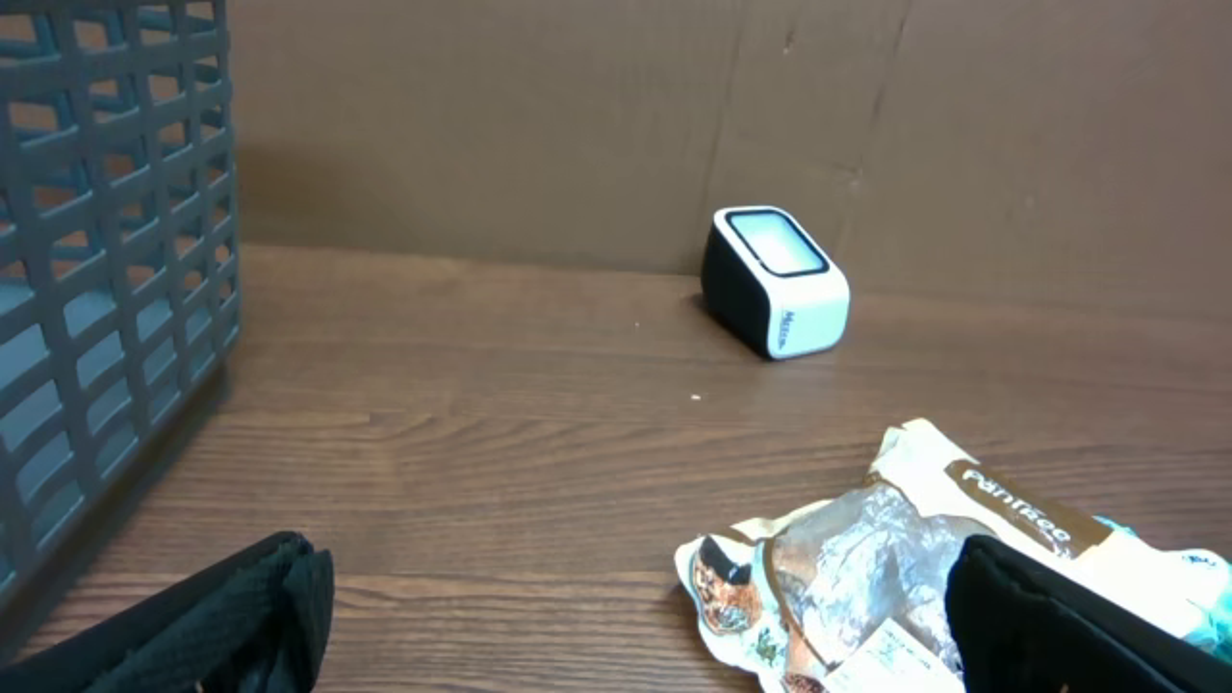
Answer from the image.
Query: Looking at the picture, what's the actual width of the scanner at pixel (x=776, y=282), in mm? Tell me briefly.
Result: From the image, the width of the scanner at pixel (x=776, y=282) is estimated at 123 mm.
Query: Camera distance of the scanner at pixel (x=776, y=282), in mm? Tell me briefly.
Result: The depth of the scanner at pixel (x=776, y=282) is 494 mm.
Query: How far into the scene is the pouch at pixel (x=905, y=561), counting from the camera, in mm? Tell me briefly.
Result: The pouch at pixel (x=905, y=561) has a depth from the camera of 280 mm.
